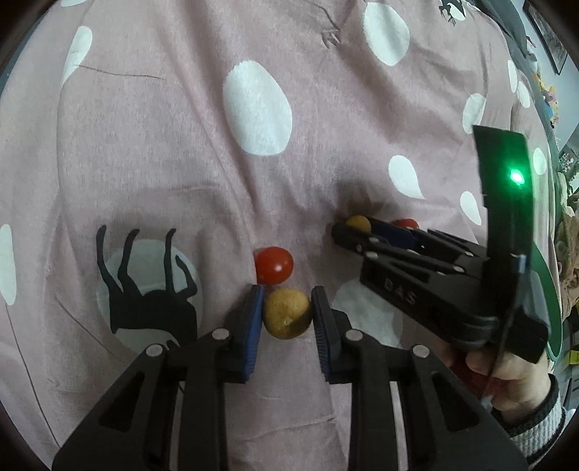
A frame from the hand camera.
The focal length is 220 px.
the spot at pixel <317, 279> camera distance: 169mm
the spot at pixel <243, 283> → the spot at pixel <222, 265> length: 16mm
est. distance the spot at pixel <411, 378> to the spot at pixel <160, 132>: 168mm
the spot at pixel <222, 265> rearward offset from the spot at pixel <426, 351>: 57mm
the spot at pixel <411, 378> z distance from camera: 55mm
